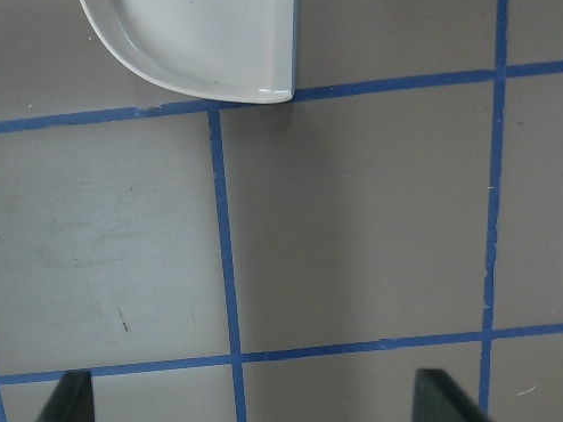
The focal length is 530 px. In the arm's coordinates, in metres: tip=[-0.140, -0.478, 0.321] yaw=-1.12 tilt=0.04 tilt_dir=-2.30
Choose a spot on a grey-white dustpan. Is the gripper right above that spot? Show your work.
Grey-white dustpan: pixel (194, 37)
Spot straight below the gripper: (229, 212)
Error right in the image: about -0.026 m
Error up in the image: about 0.144 m
Image right, in the arm's axes = (cos(yaw), sin(yaw)) = (cos(-1.12), sin(-1.12)) = (0.436, -0.900)
Image up, in the arm's axes = (-sin(yaw), cos(yaw)) = (0.900, 0.436)
Move = error right * image right + error up * image up = -0.026 * (0.436, -0.900) + 0.144 * (0.900, 0.436) = (0.118, 0.086) m
New position = tip + move = (-0.140, -0.478) + (0.118, 0.086) = (-0.022, -0.392) m
Distance to move = sqrt(0.118^2 + 0.086^2) = 0.146 m
Lined up (within 0.02 m)? 0.146 >= 0.02, so no
